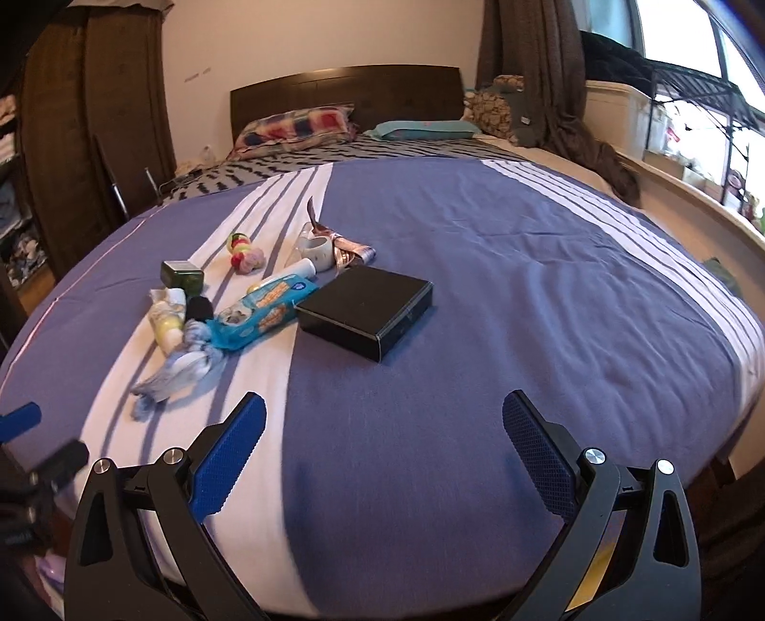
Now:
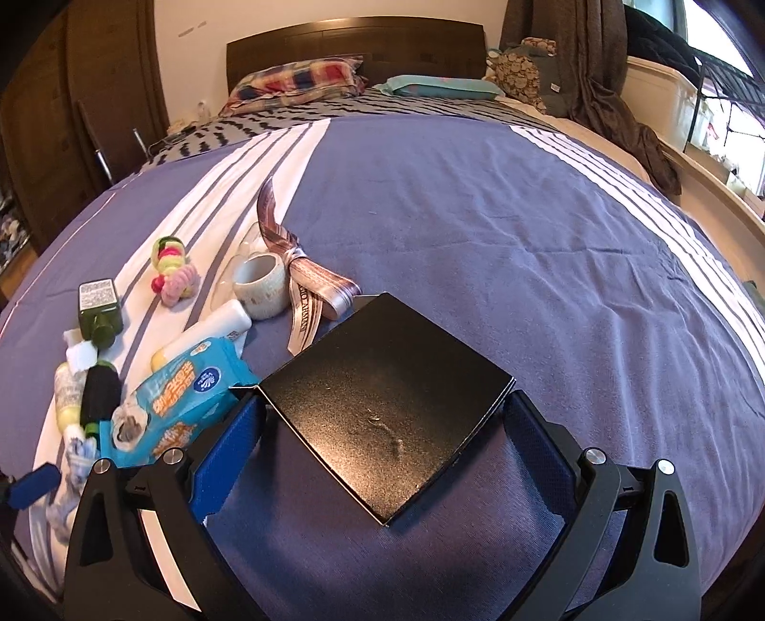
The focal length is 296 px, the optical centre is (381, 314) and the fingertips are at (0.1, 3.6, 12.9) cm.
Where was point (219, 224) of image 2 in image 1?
[267, 232]
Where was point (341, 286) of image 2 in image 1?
[365, 248]
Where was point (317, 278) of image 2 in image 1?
[351, 244]
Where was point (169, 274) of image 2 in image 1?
[246, 252]
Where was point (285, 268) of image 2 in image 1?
[331, 242]
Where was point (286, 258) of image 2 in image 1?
[331, 237]
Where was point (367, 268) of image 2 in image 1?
[377, 246]
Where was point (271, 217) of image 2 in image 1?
[315, 221]
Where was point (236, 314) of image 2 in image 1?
[308, 263]
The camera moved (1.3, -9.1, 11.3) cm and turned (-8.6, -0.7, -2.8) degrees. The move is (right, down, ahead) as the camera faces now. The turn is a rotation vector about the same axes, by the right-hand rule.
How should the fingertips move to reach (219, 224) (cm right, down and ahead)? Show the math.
Same point in image 1: (267, 232)
Lens distortion: too large to triangulate
Depth by eye ≈ 25.7 cm
Right of the camera ≈ -16.5 cm
Down from the camera ≈ -9.2 cm
Offset = (right, down, depth) - fingertips = (-16.5, -9.2, 25.7) - (0.1, 3.6, 12.9) = (-16.6, -12.8, 12.8) cm
If I closed now, would that point be between the fingertips? no
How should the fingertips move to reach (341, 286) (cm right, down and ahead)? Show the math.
Same point in image 1: (365, 248)
Lens distortion: small
Without the rotation = (365, 248) rotated by (8.6, 0.7, 2.8) degrees = (372, 199)
Disparity in y = 199 - 286 = -87 px
Pixels from centre = 199 - 314 = -115 px
Depth = (focal length · move down - pixels from centre · move ahead) / disparity = (296 · (-9.1) - (-115) · 11.3) / (-87) = (-2693.6 - (-1299.5)) / (-87) = -1394.1 / (-87) = 16.0 cm
Right of the camera = (x - centre x) · depth / focal length = (341 - 381) · 16.0 / 296 = -2.2 cm
Down from the camera = (y - centre y) · depth / focal length = (286 - 314) · 16.0 / 296 = -1.5 cm
Offset = (right, down, depth) - fingertips = (-2.2, -1.5, 16.0) - (0.1, 3.6, 12.9) = (-2.3, -5.1, 3.1) cm
If I closed now, would that point be between the fingertips? no
